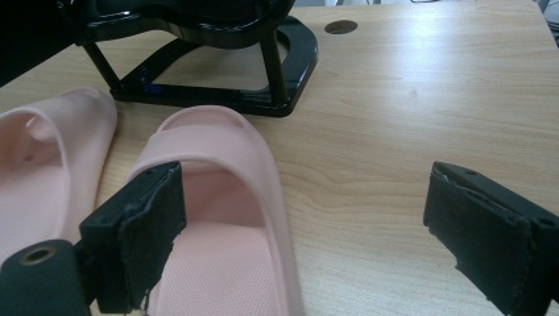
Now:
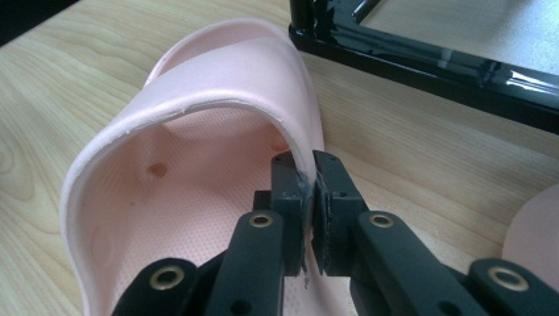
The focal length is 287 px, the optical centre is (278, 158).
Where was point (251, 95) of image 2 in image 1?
[43, 108]
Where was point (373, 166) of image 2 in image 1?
[138, 140]
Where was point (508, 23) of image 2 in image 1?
[216, 70]
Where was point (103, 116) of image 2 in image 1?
out of view
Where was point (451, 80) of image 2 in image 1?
[175, 98]
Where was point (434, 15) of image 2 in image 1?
[187, 71]
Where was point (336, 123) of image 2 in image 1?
[127, 127]
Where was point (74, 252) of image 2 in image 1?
out of view
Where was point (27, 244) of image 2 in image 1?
out of view
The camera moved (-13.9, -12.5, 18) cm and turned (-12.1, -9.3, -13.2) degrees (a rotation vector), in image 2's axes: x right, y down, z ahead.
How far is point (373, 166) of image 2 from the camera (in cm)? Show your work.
Match in image 1: (138, 140)
Lens distortion: small
With the camera's turn undone = (138, 140) rotated by (12.1, 9.3, 13.2) degrees = (201, 55)
Parallax in x = 201 - 373 = -172 px
Pixels from centre = 201 - 278 = -77 px
Depth = (focal length * move right - pixels from centre * move ahead) / parallax = (287 * (-13.9) - (-77) * 18) / (-172) = (-3989.3 - (-1386)) / (-172) = -2603.3 / (-172) = 15.1 cm
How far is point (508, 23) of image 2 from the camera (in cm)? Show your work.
Match in image 1: (216, 70)
Lens distortion: small
With the camera's turn undone = (216, 70) rotated by (12.1, 9.3, 13.2) degrees = (290, -7)
Parallax in x = 290 - 508 = -218 px
Pixels from centre = 290 - 278 = 12 px
Depth = (focal length * move right - pixels from centre * move ahead) / parallax = (287 * (-13.9) - 12 * 18) / (-218) = (-3989.3 - 216) / (-218) = -4205.3 / (-218) = 19.3 cm
